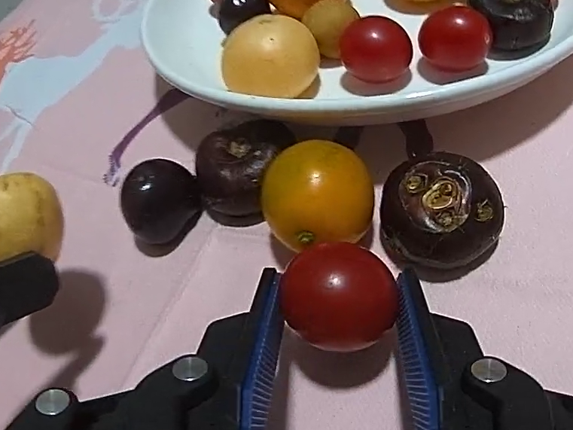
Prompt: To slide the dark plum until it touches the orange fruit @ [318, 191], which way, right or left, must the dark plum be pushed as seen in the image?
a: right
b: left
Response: a

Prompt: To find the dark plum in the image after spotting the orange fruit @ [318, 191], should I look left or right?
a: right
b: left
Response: b

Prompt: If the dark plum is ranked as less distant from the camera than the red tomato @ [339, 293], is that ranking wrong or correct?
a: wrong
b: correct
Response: a

